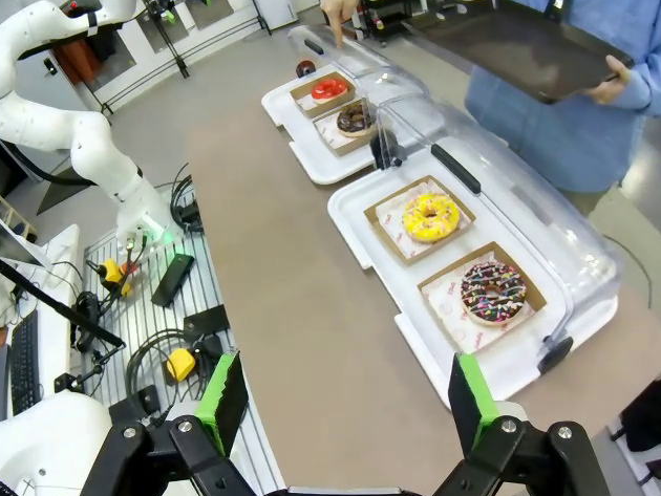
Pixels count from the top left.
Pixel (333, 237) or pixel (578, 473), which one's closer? Pixel (578, 473).
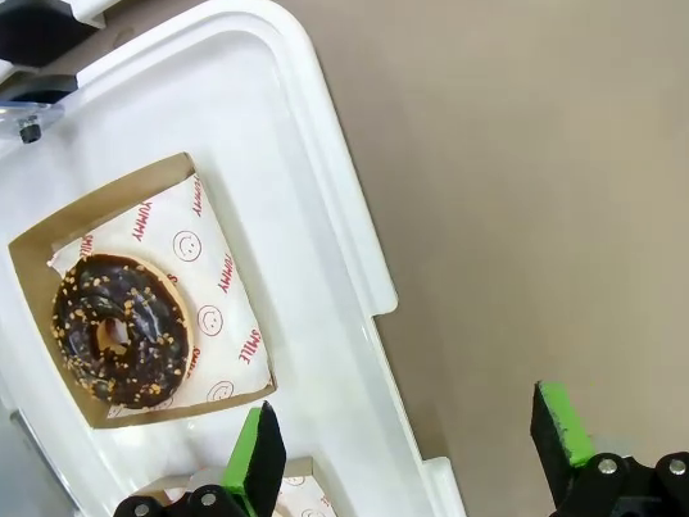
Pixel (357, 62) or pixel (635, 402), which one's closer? Pixel (357, 62).
